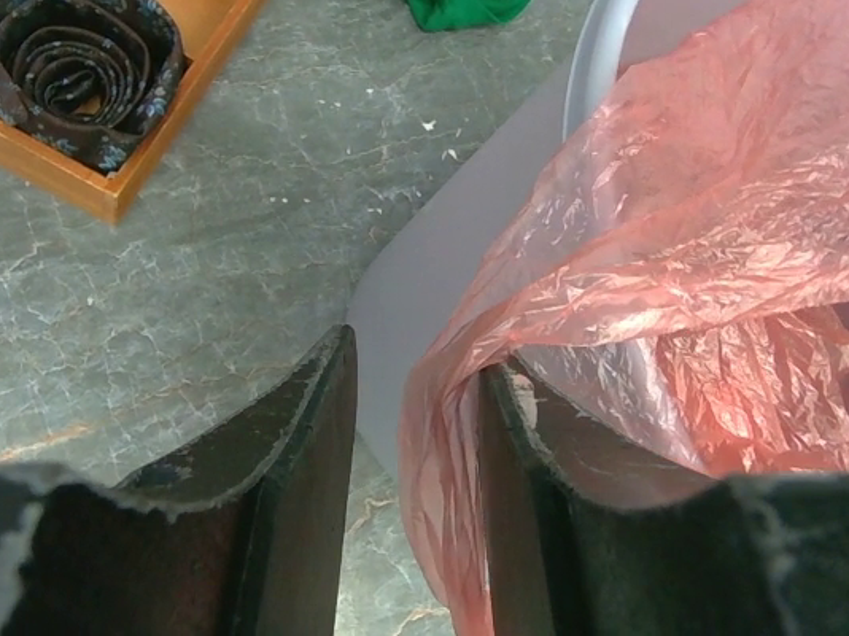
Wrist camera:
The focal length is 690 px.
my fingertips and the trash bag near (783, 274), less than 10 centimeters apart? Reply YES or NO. YES
